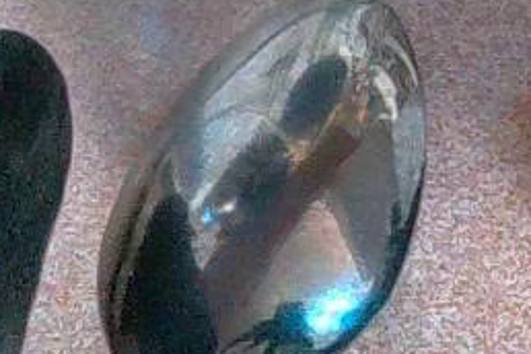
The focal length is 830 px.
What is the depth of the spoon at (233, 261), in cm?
11.5
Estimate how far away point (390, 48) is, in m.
0.118
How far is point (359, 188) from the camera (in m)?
0.109
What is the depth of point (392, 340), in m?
0.104
